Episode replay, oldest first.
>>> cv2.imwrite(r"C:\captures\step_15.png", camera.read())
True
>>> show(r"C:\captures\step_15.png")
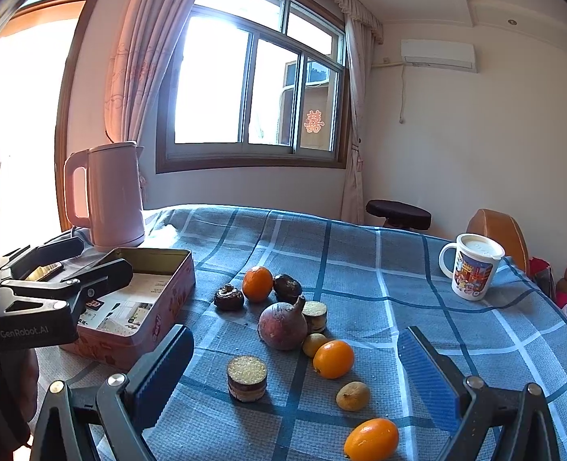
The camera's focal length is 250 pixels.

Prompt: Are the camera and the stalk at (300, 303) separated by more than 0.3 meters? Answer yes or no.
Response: no

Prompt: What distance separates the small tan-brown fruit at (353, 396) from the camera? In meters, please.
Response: 0.161

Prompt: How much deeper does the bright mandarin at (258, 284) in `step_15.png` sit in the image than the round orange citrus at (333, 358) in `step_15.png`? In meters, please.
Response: 0.113

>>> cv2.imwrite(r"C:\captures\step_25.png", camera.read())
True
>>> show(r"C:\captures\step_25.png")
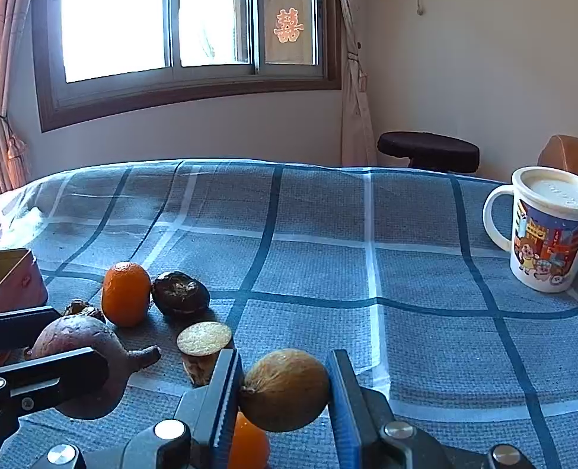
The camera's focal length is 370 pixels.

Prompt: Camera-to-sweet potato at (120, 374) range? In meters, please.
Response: 0.135

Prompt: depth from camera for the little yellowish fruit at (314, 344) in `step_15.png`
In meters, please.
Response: 0.224

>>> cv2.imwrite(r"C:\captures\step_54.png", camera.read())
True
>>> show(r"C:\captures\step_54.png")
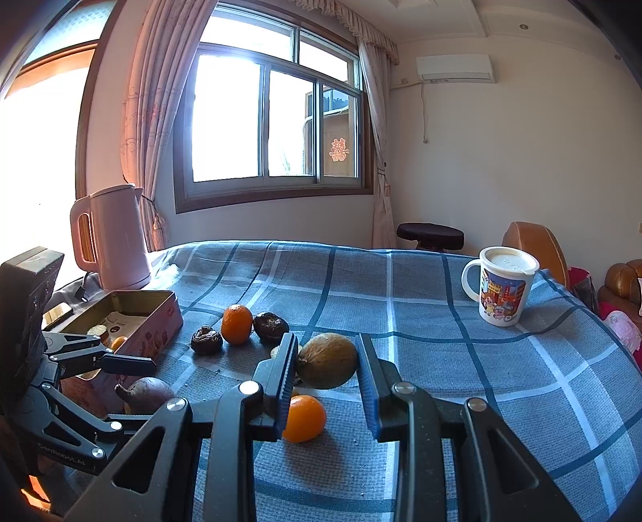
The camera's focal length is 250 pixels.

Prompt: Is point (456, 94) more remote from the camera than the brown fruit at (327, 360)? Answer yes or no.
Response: yes

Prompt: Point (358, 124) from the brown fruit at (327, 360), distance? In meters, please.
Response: 2.442

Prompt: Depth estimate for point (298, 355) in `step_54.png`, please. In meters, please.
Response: 0.110

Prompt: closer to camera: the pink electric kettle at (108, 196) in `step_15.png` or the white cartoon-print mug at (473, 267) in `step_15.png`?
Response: white cartoon-print mug

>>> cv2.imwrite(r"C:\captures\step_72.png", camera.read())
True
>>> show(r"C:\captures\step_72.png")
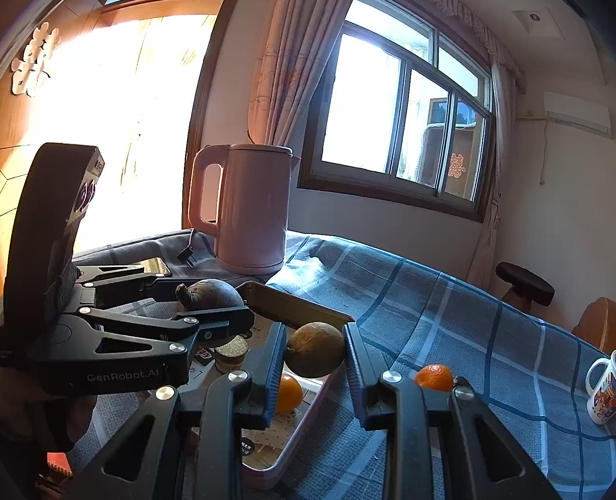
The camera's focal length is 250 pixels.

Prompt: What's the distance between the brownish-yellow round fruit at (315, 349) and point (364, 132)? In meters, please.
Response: 1.455

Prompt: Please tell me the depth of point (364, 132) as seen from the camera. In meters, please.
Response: 1.305

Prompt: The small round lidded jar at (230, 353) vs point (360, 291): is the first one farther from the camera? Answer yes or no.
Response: no

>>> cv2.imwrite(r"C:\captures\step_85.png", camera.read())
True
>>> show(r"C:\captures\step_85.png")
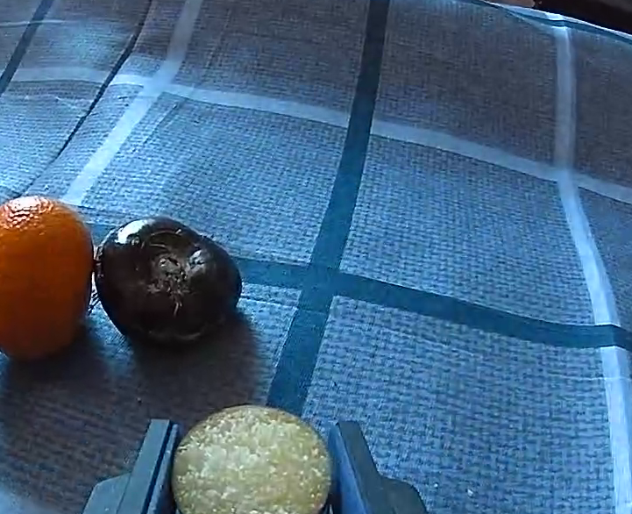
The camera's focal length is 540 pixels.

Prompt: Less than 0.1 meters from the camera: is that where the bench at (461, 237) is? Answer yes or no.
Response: no

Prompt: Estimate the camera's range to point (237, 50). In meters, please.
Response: 0.269

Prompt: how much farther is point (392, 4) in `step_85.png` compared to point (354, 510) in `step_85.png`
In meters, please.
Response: 0.182

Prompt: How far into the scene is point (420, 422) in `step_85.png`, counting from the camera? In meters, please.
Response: 0.143

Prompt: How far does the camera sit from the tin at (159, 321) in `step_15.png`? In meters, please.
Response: 0.223

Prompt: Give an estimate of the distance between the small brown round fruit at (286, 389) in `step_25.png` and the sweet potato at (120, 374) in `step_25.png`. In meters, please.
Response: 0.082

